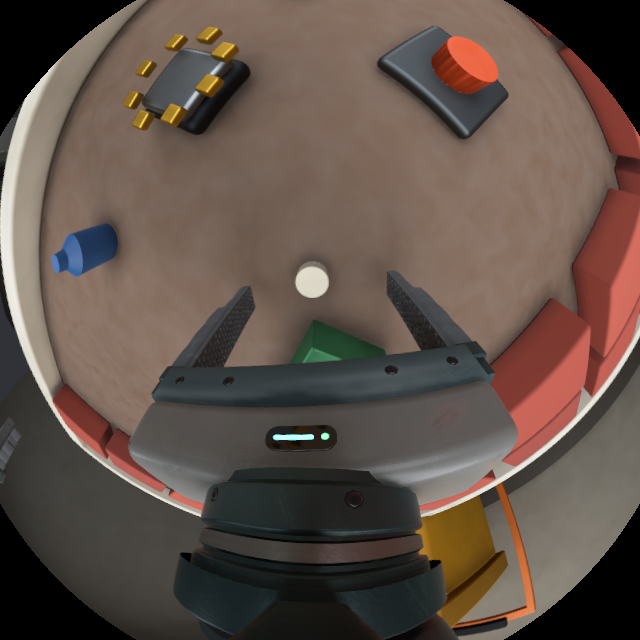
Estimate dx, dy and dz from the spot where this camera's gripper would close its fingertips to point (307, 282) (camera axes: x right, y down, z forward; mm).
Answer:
(-11, -7, 3)

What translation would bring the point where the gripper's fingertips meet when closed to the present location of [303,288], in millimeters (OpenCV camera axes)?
(-15, -1, 6)

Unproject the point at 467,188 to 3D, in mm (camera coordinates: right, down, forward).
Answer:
(157, -140, 171)

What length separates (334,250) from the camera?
0.213 metres

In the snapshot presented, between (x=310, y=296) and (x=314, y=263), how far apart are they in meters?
0.033

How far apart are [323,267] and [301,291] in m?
0.032

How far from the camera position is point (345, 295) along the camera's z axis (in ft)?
0.776

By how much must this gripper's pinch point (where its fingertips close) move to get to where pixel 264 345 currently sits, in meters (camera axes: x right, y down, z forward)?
(-0.068, 0.061, 0.064)

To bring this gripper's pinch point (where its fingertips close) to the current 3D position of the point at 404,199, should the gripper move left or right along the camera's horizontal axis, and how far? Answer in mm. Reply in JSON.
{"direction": "right", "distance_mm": 84}

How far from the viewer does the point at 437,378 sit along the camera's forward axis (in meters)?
0.065

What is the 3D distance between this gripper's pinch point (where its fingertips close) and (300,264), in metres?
0.036

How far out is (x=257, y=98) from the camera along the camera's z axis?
132 mm

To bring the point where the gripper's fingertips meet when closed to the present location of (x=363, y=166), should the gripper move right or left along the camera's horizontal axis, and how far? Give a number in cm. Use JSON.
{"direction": "right", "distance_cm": 4.2}

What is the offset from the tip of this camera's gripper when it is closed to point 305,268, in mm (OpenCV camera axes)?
(-12, -19, -4)

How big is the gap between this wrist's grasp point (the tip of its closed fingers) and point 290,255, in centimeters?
4.7

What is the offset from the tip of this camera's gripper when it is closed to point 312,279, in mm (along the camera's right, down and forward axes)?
(-6, -9, 1)

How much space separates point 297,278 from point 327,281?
1.12 inches

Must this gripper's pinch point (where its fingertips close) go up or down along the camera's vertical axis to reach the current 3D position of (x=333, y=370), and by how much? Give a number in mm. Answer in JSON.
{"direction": "down", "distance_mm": 46}

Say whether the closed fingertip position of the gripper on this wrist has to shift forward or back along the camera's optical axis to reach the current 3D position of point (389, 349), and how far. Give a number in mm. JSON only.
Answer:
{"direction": "forward", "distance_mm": 66}

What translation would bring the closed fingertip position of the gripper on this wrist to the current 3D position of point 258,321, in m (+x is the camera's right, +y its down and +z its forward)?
(-0.071, 0.031, 0.047)
